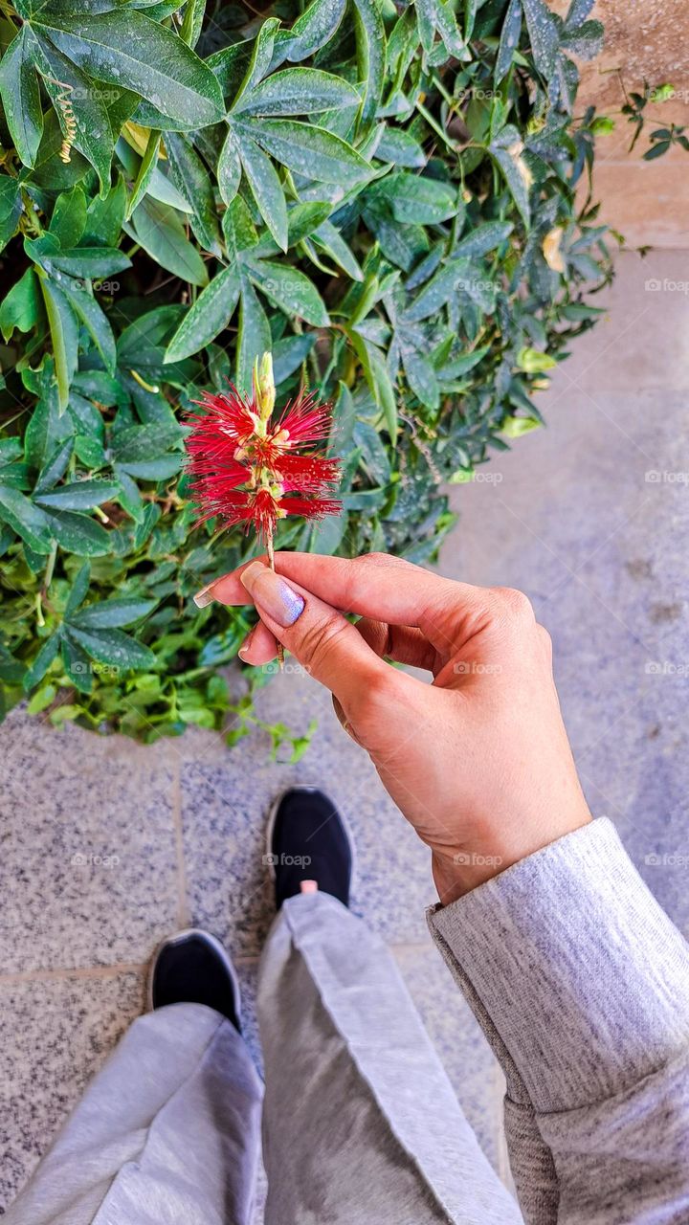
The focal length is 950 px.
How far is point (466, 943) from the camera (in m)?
0.45
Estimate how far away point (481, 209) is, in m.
0.67
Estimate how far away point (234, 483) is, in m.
0.43
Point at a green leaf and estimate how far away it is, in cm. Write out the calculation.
Pixel: (138, 61)
Endpoints: (42, 10), (223, 108)
Apparent size = sqrt((223 - 42)**2 + (108 - 10)**2) = 206 px
Real size ~ 8.0 cm
Distance = focal length * real size / apparent size = 950 * 8.0 / 206 = 36.9 cm
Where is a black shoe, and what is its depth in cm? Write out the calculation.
Pixel: (308, 845)
Endpoints: (295, 787), (344, 904)
Apparent size = sqrt((344 - 295)**2 + (904 - 787)**2) = 127 px
Real size ~ 12.5 cm
Distance = focal length * real size / apparent size = 950 * 12.5 / 127 = 93.5 cm
